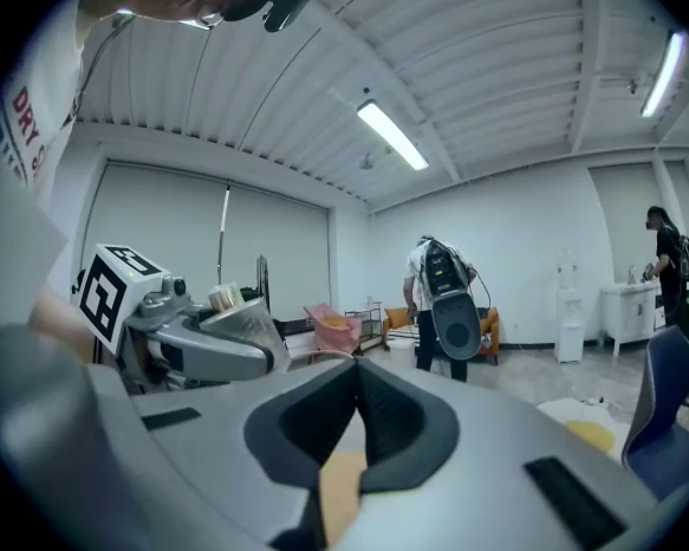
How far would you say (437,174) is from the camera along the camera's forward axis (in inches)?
99.87

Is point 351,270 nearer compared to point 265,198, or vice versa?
point 265,198

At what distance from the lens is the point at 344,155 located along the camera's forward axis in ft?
7.292

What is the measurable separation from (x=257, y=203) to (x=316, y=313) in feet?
6.025

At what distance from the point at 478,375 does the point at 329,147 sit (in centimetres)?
334.4

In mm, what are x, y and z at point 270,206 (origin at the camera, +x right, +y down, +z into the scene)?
(-1155, -1051, 2541)

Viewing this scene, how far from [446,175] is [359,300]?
274.7 cm

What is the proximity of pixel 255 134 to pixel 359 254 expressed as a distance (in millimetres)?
2580

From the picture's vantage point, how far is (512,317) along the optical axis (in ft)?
6.271

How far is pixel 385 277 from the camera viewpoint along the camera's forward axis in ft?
11.422

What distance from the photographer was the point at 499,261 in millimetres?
2084

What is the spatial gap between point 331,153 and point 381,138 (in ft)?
2.320

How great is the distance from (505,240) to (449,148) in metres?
1.584

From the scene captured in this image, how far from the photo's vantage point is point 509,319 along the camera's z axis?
6.343 feet

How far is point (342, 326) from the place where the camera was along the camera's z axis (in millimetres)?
2234

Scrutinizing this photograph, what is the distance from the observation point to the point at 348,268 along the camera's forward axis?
126.47 inches

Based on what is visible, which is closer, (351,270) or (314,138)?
(314,138)

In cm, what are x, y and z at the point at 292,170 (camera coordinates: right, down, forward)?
(-83.9, -163.0, 250.8)

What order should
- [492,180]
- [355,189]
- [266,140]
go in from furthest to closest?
1. [355,189]
2. [492,180]
3. [266,140]

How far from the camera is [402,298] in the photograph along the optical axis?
3.224 meters

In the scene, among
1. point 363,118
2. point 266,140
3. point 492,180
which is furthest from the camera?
point 492,180

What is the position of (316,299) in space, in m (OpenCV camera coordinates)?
(-0.483, 0.412, 2.997)

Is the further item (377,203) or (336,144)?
(377,203)
